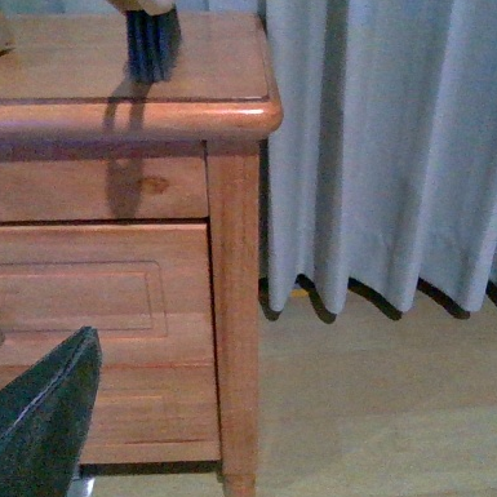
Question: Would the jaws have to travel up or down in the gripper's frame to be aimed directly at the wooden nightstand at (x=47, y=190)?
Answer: Shift down.

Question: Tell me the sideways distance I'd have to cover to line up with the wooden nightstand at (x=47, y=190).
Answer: About 17.0 centimeters to the left.

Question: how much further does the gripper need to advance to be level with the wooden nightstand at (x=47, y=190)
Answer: Still 27.0 centimeters.

